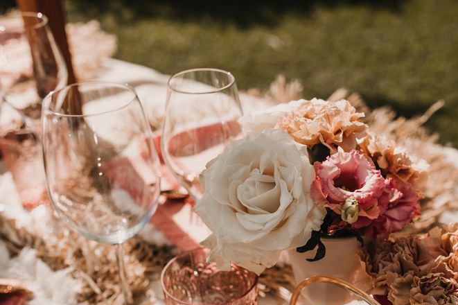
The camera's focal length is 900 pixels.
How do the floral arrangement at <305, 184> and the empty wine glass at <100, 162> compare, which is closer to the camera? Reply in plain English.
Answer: Between the floral arrangement at <305, 184> and the empty wine glass at <100, 162>, the lens is nearest to the floral arrangement.
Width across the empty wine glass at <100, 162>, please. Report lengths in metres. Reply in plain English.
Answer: The empty wine glass at <100, 162> is approximately 0.090 m in width.
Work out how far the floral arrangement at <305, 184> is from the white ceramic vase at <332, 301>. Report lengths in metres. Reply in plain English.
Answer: The Euclidean distance from the floral arrangement at <305, 184> to the white ceramic vase at <332, 301> measures 0.135 m.
